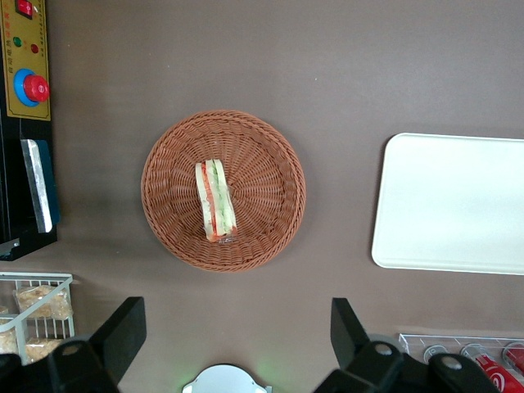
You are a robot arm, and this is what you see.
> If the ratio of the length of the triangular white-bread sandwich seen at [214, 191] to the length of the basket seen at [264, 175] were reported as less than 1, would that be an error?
no
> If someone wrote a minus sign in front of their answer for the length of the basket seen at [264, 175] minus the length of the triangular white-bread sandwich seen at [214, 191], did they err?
yes
